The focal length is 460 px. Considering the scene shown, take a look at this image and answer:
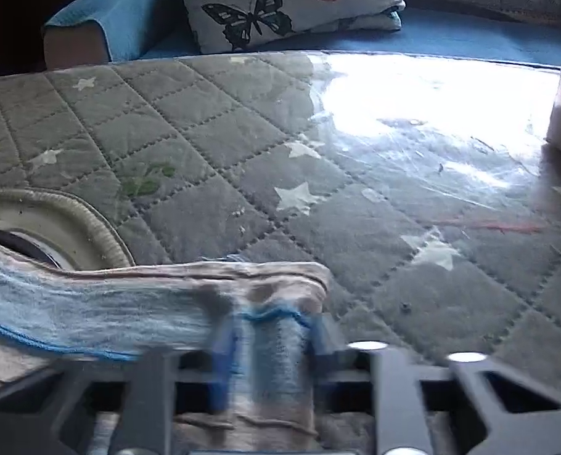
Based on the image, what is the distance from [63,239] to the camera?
0.743 feet

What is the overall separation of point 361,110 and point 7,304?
237 millimetres

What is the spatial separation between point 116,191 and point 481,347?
205 millimetres

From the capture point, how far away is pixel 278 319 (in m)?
0.153

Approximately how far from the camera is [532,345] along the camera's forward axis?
0.524 ft

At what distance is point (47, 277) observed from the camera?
0.174 m

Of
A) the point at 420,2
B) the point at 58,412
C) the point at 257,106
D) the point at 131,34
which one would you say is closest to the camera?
the point at 58,412

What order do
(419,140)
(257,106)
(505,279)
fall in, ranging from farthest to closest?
(257,106) → (419,140) → (505,279)

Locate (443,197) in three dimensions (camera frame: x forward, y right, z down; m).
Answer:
(0.226, 0.084, -0.015)

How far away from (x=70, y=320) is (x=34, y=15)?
2.452 metres

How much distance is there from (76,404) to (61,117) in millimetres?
312

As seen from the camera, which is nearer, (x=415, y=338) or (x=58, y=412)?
(x=58, y=412)

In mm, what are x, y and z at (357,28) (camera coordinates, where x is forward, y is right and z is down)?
(1226, 225, -576)

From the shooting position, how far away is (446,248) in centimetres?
20.1

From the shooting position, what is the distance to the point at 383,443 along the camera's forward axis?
6.1 cm

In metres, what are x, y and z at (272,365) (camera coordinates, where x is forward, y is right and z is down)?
(0.144, -0.003, 0.045)

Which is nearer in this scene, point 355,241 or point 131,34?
point 355,241

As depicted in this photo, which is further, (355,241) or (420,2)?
(420,2)

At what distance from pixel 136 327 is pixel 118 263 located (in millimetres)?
61

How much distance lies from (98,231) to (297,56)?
0.743ft

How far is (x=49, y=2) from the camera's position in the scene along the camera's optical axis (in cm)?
190.7

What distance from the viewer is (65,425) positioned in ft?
0.206

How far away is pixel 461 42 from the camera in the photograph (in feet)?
3.875
